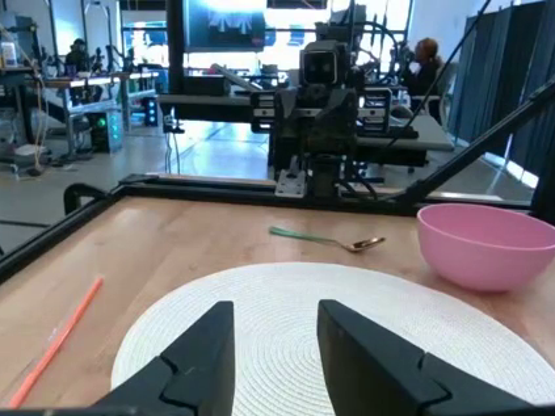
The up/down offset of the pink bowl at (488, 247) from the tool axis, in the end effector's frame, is 10 cm down.
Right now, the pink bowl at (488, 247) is 40 cm from the gripper tips.
